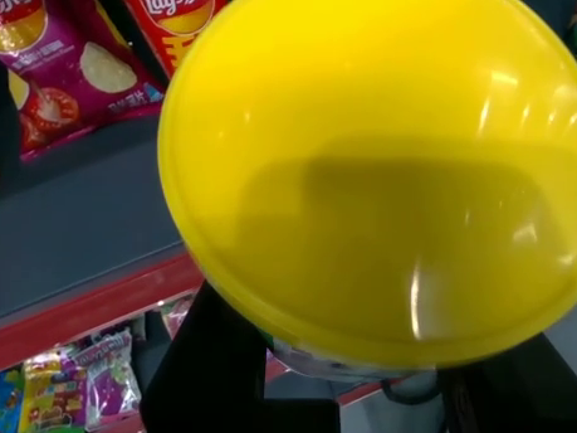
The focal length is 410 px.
### Camera-to-spot at (40, 175) range in metres? Roughly is fine. Digits only.
0.44

### Camera-to-spot at (184, 9) range in metres? Roughly is fine. Digits only.
0.27

### Camera-to-spot at (122, 410) range in metres? Roughly is fine. Digits only.
0.69

### Camera-to-spot at (0, 382) range in metres? Roughly is fine. Digits only.
0.82

### Camera-to-spot at (30, 59) range in metres? Roughly is fine. Digits only.
0.38

### Camera-to-spot at (19, 19) range in metres? Roughly is fine. Digits only.
0.37

### Please compute the straight-line distance between the spot at (60, 402) and the spot at (122, 410). Report lengths in metres. Roughly is fine. Digits only.
0.14

